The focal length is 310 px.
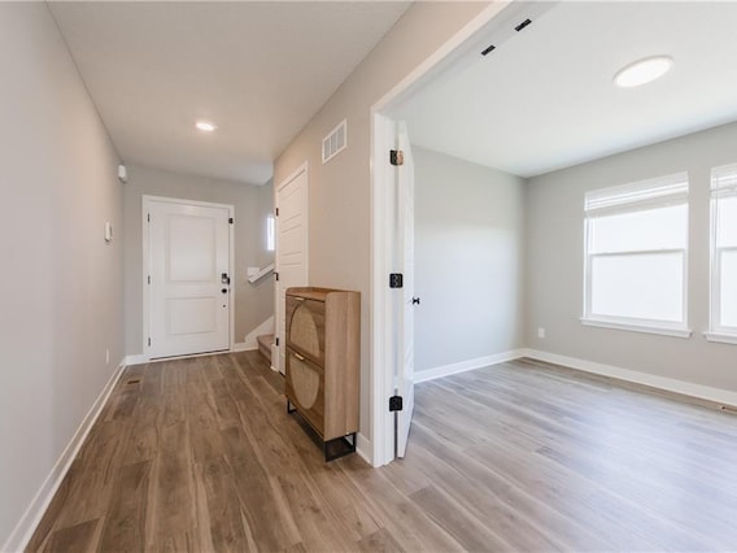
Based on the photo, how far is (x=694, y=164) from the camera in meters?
2.83

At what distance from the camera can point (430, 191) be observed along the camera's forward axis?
134 inches

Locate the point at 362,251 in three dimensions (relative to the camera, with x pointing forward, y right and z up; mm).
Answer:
(1958, -31, 157)

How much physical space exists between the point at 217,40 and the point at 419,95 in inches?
48.8

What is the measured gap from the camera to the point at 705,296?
2.78 m

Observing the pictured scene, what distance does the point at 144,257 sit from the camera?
4.12 metres

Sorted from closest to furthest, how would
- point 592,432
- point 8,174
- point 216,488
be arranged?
point 8,174 → point 216,488 → point 592,432

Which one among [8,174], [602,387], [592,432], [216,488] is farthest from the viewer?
[602,387]

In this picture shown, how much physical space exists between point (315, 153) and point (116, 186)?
95.9 inches

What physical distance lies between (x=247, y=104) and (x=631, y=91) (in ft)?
9.65

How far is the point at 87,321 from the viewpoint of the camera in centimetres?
239

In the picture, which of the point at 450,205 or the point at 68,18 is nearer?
the point at 68,18

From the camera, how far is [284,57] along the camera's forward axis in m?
2.00

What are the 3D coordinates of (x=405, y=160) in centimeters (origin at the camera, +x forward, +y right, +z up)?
(194, 23, 72)

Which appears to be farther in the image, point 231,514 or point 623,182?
point 623,182

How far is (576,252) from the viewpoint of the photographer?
3759 millimetres

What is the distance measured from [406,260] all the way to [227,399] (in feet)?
6.95

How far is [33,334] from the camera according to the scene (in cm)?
151

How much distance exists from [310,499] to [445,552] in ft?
2.23

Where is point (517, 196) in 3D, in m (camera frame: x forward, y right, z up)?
(4.21, 2.05, 1.09)

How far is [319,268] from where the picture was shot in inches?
100

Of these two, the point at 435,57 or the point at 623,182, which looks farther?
the point at 623,182

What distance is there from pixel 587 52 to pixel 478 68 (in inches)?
25.1
